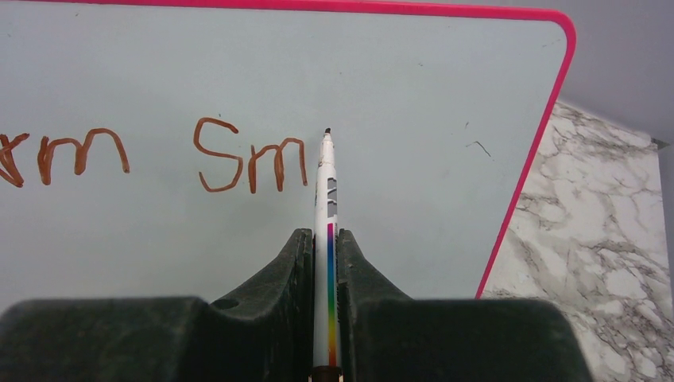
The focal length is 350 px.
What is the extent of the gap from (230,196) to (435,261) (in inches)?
6.99

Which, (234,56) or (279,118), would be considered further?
(279,118)

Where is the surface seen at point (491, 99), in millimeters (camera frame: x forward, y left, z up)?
(223, -99, 61)

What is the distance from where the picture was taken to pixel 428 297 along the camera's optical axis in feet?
1.042

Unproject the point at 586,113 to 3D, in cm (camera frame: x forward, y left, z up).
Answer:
(57.2, -41.6, 13.4)

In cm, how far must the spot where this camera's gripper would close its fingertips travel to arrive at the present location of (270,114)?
8.8

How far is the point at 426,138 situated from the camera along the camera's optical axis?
0.747ft

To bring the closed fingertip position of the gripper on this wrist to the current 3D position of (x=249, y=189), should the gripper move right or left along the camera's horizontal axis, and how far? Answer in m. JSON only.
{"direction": "left", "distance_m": 0.052}

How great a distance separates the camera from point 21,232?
20.4cm

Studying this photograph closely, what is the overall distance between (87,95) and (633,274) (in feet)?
2.035

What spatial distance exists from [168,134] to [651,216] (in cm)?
64.7

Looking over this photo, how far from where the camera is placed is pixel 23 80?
16.3 centimetres

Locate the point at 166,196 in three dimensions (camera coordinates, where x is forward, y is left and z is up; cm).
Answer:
(21.1, 10.6, -0.2)

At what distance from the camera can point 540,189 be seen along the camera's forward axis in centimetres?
49.0

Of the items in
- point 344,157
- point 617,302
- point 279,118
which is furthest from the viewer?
point 617,302

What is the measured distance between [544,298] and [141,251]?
0.442 m

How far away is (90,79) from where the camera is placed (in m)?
0.169

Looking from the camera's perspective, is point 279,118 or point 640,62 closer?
point 279,118

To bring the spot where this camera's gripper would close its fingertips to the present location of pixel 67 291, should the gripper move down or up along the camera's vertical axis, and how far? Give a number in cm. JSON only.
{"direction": "down", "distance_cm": 4.8}

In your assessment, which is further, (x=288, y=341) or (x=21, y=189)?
(x=21, y=189)

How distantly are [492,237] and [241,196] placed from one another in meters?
0.209

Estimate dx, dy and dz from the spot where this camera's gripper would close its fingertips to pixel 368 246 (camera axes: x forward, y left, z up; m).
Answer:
(0.119, -0.028, -0.022)

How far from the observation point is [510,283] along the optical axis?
42.4 cm

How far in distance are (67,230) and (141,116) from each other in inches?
3.61

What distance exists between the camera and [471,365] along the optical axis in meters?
0.030

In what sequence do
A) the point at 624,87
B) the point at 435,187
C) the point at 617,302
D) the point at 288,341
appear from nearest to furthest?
the point at 288,341
the point at 435,187
the point at 617,302
the point at 624,87

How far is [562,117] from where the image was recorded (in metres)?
0.556
